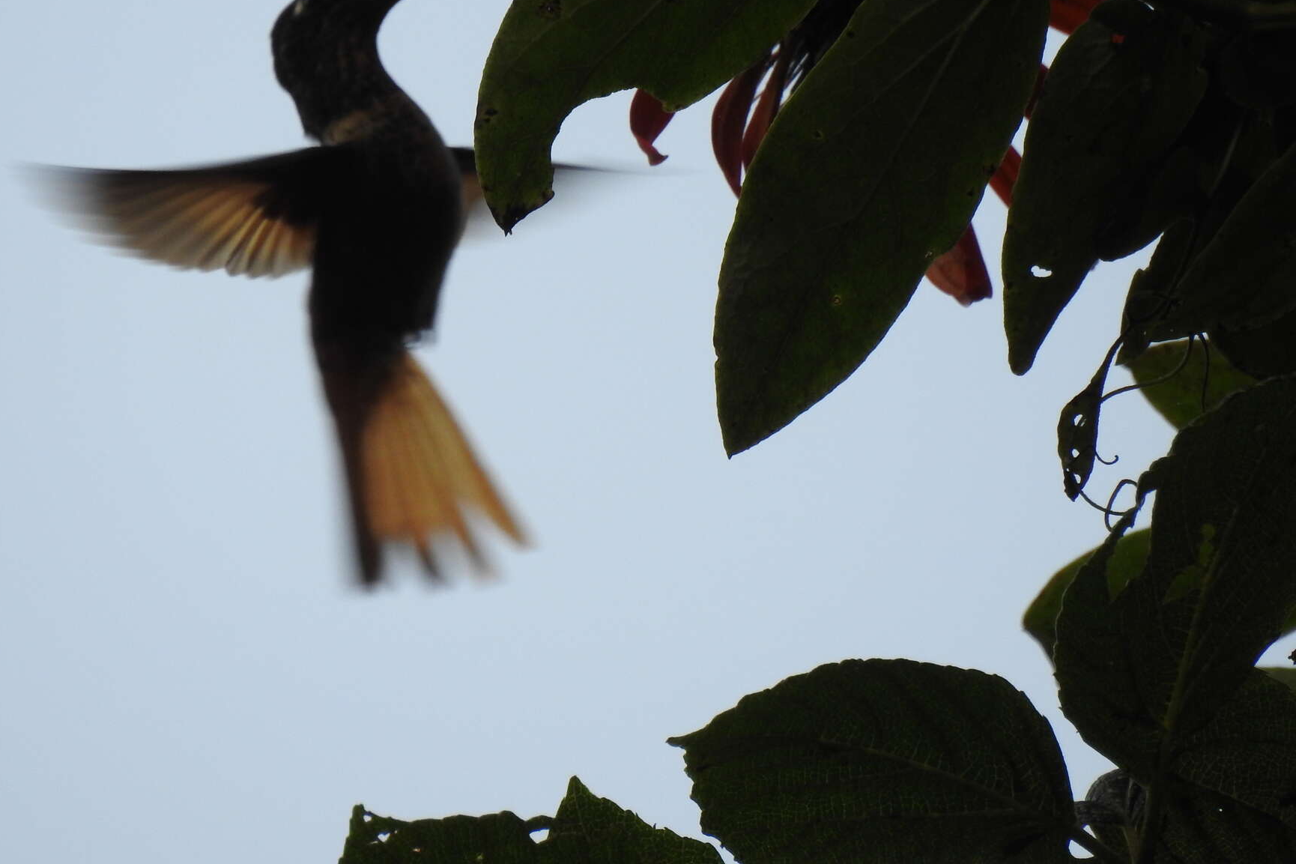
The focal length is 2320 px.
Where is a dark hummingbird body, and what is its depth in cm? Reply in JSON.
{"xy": [347, 247], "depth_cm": 39.9}
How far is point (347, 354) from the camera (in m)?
0.415
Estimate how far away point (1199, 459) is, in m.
0.203
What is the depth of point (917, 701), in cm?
20.7
